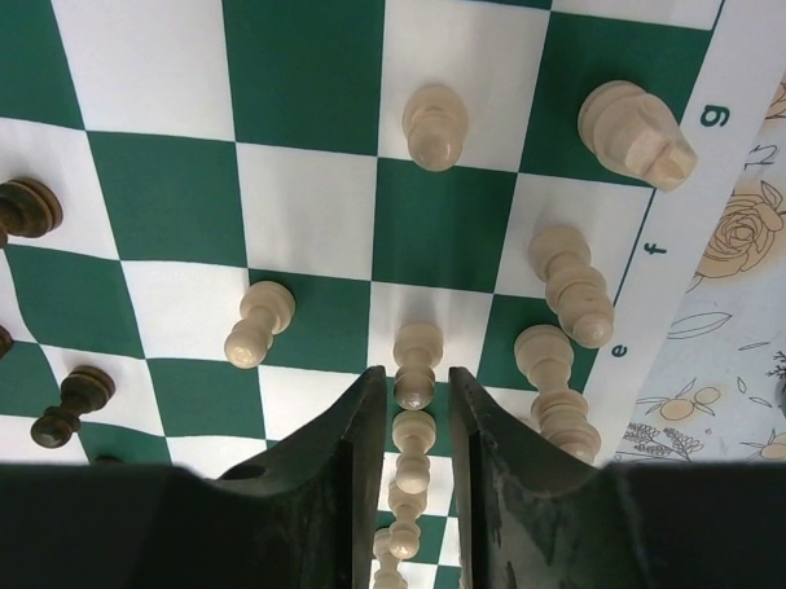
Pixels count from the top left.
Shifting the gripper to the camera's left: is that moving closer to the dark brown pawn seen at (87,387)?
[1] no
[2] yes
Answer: 2
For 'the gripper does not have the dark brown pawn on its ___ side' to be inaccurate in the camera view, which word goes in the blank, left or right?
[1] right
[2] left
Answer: 2
